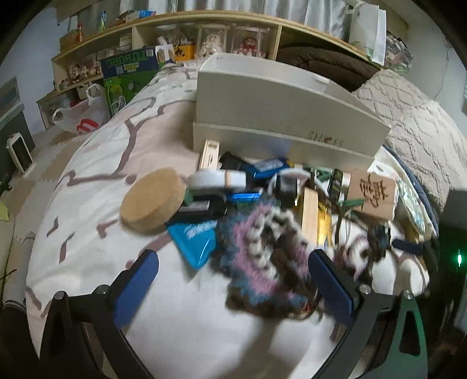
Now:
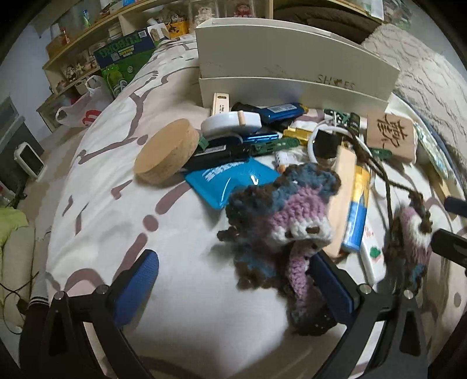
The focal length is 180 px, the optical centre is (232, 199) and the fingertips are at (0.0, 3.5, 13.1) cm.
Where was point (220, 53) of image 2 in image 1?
[219, 101]
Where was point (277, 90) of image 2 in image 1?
[267, 144]
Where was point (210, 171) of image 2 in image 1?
[192, 227]
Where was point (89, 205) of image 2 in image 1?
[75, 236]
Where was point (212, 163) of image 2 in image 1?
[195, 219]
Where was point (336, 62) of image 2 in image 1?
[330, 120]
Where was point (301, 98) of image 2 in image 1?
[289, 153]
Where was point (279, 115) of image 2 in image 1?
[265, 174]
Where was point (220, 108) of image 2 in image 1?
[209, 159]
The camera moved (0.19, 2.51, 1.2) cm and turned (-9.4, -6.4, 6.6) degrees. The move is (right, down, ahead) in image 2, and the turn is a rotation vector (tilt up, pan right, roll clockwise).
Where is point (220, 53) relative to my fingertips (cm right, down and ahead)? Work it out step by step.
In image 1: (219, 101)
Lens distortion: too large to triangulate
Depth by eye ≈ 15.2 cm
Right of the camera ≈ -1.3 cm
Down from the camera ≈ -16.5 cm
Offset = (right, down, depth) − fingertips = (-1.3, -16.5, 15.2) − (0.0, 3.5, 13.1) = (-1.3, -20.0, 2.1) cm
Would closing now pinch that exact spot? no
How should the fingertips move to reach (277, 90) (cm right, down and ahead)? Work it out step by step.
In image 1: (267, 144)
Lens distortion: too large to triangulate
Depth by eye ≈ 19.4 cm
Right of the camera ≈ 5.8 cm
Down from the camera ≈ -14.0 cm
Offset = (right, down, depth) − fingertips = (5.8, -14.0, 19.4) − (0.0, 3.5, 13.1) = (5.8, -17.5, 6.3) cm
Would closing now pinch that exact spot? no
